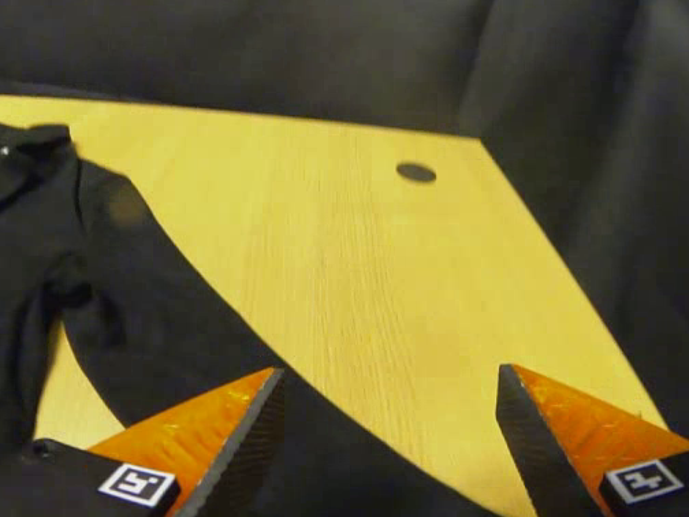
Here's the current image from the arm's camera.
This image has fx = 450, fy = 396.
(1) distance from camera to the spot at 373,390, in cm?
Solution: Roughly 29.1cm.
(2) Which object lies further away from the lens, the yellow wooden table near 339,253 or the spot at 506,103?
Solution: Probably the spot at 506,103.
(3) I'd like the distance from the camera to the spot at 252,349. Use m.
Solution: Estimated at 0.312m.
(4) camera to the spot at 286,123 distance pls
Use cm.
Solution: That's 65.7cm.
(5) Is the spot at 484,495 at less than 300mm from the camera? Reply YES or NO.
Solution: YES
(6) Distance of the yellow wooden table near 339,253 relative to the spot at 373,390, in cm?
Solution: About 16.4cm apart.
